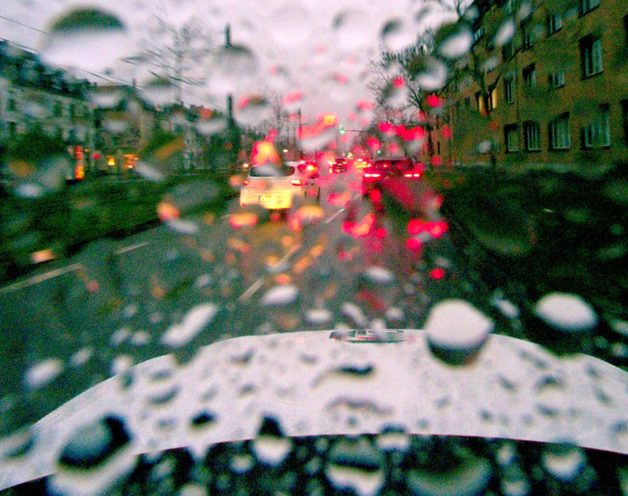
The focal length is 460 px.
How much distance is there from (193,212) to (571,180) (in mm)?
14625

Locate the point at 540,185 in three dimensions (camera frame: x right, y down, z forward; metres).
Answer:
(8.25, -2.20, 15.77)

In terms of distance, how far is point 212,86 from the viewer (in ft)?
57.5

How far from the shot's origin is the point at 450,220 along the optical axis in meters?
10.5

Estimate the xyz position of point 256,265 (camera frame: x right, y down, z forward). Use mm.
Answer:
(-1337, 342, 11591)

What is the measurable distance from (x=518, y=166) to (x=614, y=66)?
12.8 metres

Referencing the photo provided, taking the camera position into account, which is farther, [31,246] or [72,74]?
[72,74]

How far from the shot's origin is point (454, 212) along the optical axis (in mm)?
11190

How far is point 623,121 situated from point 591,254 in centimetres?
1677

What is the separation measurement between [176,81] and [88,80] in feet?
16.0

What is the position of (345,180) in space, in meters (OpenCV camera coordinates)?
(0.94, -1.97, 13.14)

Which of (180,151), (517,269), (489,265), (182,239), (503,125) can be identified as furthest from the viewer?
(503,125)

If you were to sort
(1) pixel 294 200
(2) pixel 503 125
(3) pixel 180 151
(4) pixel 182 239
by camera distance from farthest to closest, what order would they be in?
1. (2) pixel 503 125
2. (3) pixel 180 151
3. (1) pixel 294 200
4. (4) pixel 182 239

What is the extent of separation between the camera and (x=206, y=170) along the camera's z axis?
57574 millimetres

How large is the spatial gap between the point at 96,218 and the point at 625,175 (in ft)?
64.4

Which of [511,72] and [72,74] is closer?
[72,74]

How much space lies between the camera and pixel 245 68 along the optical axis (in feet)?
74.0

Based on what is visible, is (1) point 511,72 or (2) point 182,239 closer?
(2) point 182,239

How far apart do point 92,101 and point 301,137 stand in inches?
508

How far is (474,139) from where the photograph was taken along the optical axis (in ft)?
133

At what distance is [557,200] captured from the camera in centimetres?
1125

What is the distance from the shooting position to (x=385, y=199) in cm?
1307

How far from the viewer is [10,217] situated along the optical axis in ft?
50.4
